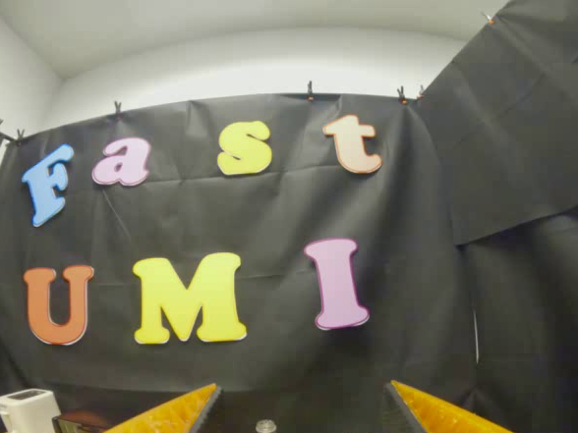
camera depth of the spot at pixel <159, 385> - 0.786 m
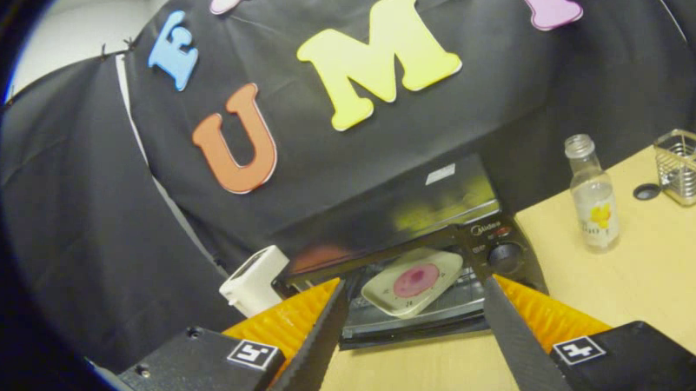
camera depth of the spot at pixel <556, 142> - 0.520 m
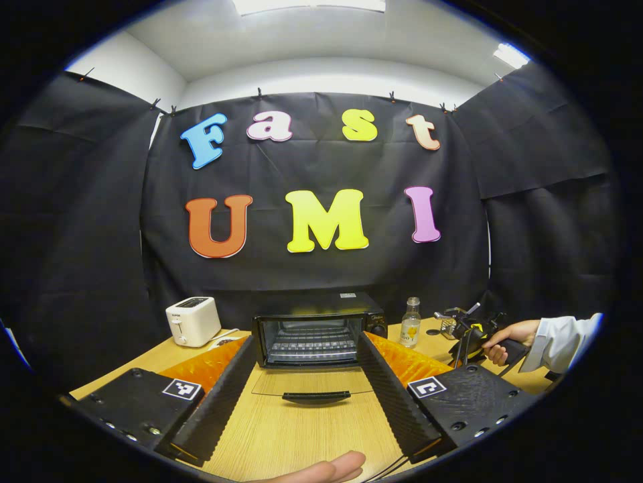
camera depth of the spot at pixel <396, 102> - 0.929 m
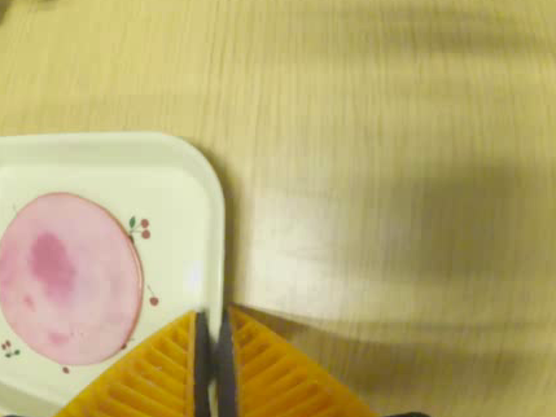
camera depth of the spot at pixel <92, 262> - 0.166 m
